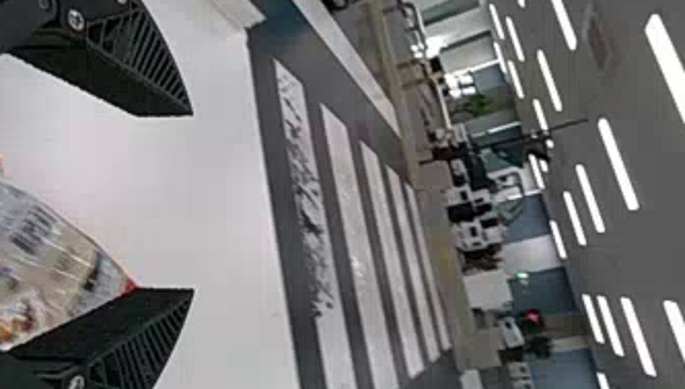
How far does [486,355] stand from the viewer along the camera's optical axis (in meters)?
6.15

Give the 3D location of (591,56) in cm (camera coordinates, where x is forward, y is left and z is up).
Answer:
(571.0, -317.8, 176.4)

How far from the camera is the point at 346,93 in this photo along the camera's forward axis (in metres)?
4.37

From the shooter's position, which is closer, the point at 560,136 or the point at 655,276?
the point at 655,276

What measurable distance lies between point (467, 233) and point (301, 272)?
715.7 cm

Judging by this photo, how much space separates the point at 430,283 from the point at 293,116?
12.269ft

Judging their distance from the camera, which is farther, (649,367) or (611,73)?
(649,367)

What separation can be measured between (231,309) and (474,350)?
634.2cm

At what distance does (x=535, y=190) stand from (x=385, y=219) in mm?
10912

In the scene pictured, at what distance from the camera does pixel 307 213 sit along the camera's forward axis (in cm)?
271.8

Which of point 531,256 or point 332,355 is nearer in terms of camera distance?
point 332,355

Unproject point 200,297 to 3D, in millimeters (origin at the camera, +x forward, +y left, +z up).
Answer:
(457, 146, -106)

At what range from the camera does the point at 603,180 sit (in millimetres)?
6786

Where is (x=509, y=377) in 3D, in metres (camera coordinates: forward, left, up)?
(13.253, -4.973, -5.481)

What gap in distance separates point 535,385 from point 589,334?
2.15m

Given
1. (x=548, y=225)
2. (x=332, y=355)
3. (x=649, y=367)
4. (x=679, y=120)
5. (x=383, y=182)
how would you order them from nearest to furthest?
(x=332, y=355) → (x=679, y=120) → (x=383, y=182) → (x=649, y=367) → (x=548, y=225)

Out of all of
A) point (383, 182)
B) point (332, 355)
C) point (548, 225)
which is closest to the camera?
point (332, 355)

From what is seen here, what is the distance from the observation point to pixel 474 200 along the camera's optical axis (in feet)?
31.26

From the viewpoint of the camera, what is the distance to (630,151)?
5.24 meters

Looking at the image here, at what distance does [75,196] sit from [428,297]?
5.41 meters

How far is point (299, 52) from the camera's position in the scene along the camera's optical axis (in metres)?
3.40

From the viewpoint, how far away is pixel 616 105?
5.34 m

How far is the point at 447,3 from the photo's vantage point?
13.09m
